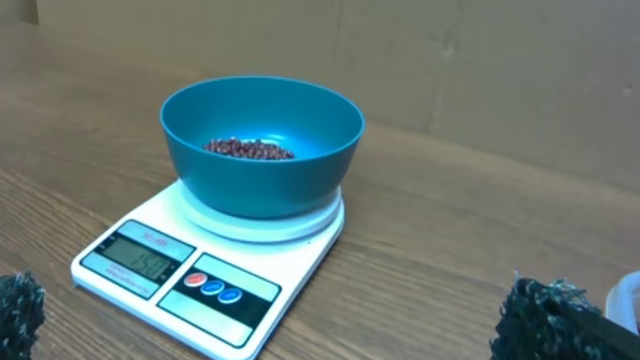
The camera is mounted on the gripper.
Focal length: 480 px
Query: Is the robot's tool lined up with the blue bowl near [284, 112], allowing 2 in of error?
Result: no
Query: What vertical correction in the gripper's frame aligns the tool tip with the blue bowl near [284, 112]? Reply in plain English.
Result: The gripper should go 4.4 in down.
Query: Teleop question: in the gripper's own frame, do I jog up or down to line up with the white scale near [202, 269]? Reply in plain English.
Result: Move down.
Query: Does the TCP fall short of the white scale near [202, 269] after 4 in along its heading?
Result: yes
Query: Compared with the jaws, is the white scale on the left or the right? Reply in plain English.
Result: For the white scale, it's left.
